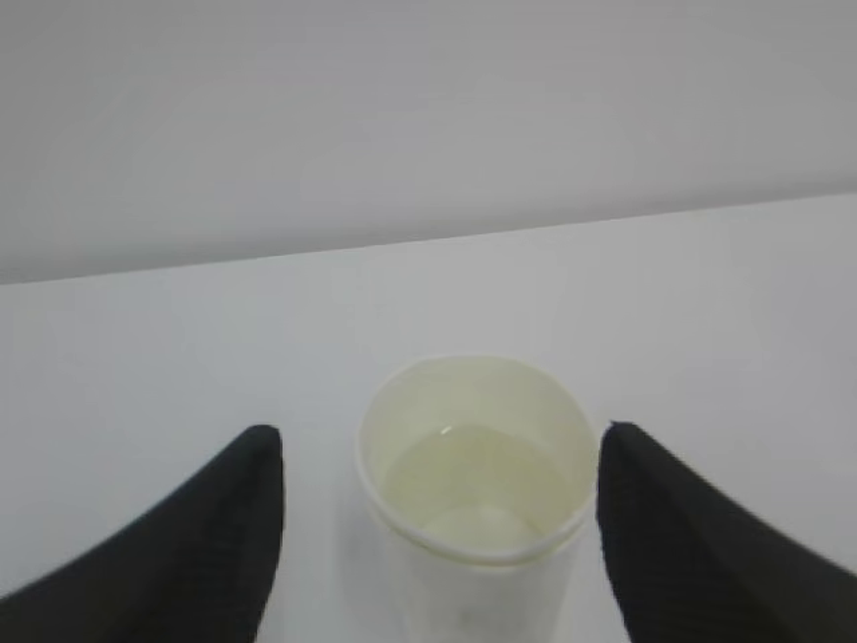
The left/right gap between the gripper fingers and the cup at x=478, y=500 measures 0.015 metres to the right.
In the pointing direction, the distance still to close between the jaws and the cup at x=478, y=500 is 0.089 metres.
